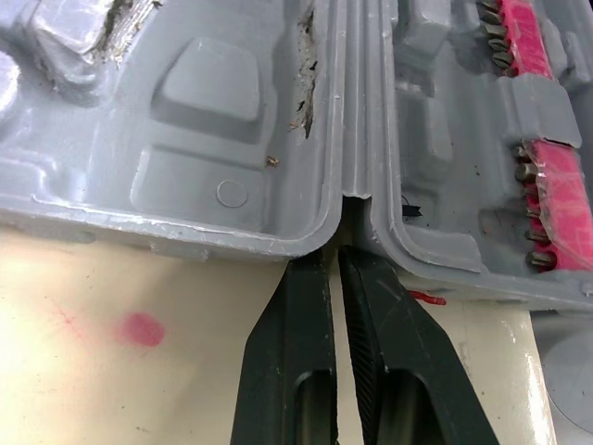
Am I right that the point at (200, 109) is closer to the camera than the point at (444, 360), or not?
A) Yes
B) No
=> B
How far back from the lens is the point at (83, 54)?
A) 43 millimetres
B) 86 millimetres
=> B
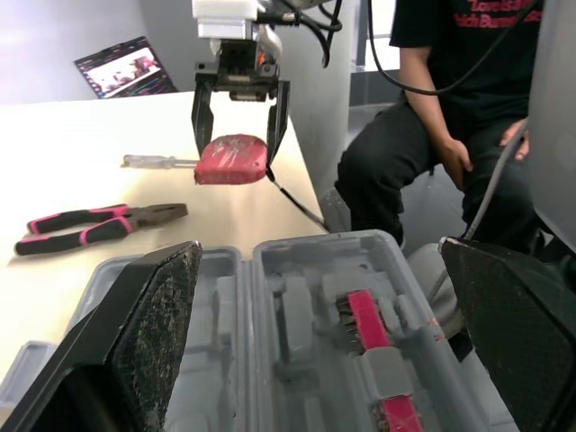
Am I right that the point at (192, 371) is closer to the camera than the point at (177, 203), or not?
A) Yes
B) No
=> A
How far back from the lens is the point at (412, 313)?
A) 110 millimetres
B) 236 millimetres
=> B
